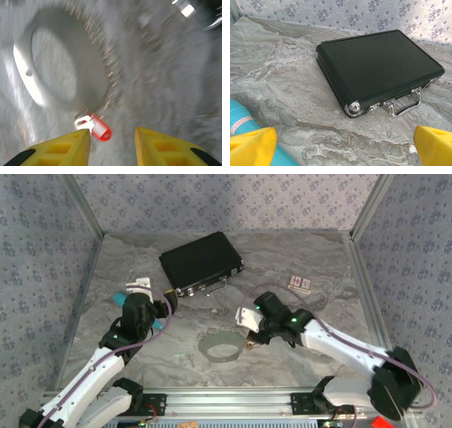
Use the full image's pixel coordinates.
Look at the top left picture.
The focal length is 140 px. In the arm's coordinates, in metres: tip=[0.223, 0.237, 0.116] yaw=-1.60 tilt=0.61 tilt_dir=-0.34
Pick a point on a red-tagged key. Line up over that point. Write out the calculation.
Red-tagged key: at (98, 130)
Going straight down, the gripper lands at: (97, 117)
Gap right in the picture ≈ 0.002 m
Gap up in the picture ≈ -0.019 m
Picture right, in the arm's axes = (cos(yaw), sin(yaw)) = (cos(-1.60), sin(-1.60)) = (-0.029, -1.000)
Picture up, in the arm's axes = (-sin(yaw), cos(yaw)) = (1.000, -0.029)
Move = gap right × picture right + gap up × picture up = 0.002 × (-0.029, -1.000) + (-0.019) × (1.000, -0.029) = (-0.019, -0.001) m
Target = tip + move = (0.223, 0.237) + (-0.019, -0.001) = (0.204, 0.236) m
Distance to move = √((-0.019)² + (-0.001)²) = 0.019 m
Lined up already (within 0.02 m)? 0.019 < 0.02, so yes
